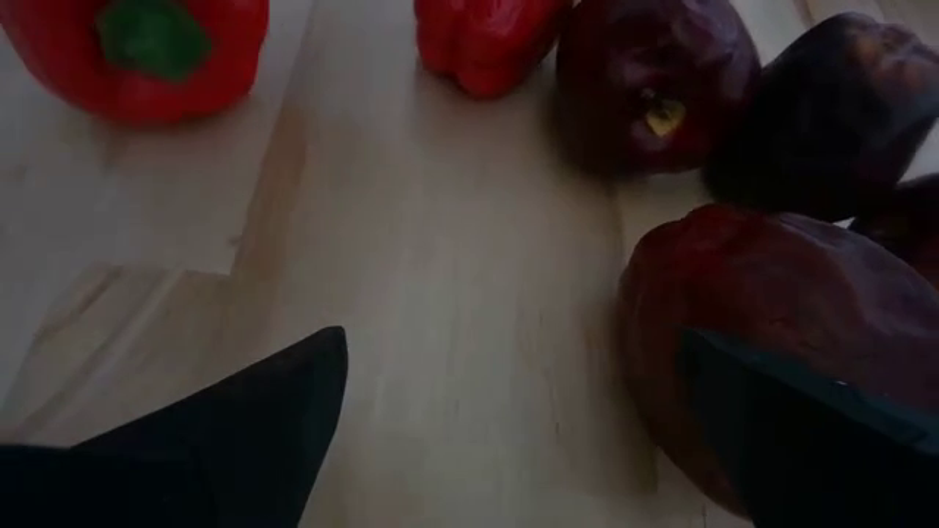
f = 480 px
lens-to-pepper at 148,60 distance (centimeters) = 14.7
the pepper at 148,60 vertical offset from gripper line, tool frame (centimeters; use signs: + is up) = 6.4
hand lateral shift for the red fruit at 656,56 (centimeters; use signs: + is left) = -4.9
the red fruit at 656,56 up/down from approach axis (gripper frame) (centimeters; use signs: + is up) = 6.6
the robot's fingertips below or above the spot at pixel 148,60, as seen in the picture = below
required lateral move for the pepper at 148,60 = left
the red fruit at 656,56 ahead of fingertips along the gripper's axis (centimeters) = 7.5
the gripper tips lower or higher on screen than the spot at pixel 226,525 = higher
